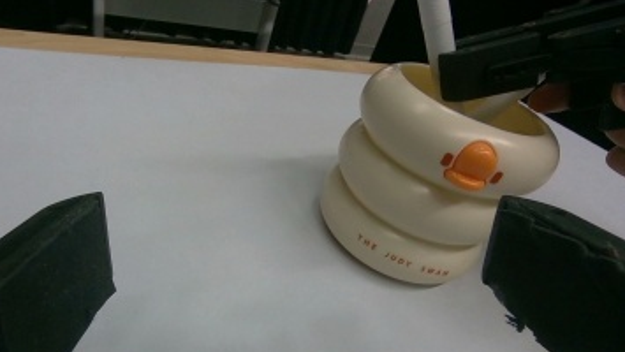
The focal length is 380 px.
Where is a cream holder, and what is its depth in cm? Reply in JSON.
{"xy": [432, 162], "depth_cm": 17.2}
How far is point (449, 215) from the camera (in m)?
0.183
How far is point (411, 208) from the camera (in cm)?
18.7
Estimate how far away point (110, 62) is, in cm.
34.7
